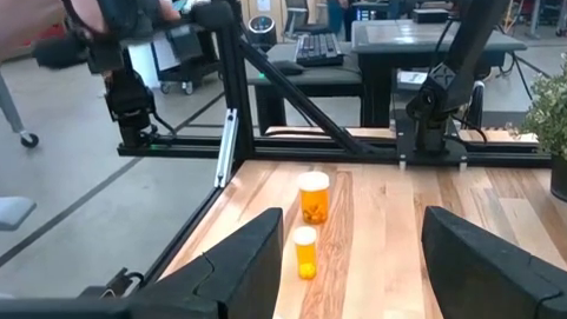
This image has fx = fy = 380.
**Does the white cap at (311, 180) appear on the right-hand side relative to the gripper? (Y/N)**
N

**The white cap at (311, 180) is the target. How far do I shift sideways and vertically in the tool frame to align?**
The gripper should go 1.9 cm left and 16.6 cm down.

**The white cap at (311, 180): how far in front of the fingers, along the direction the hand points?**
That'd be 40.5 cm.

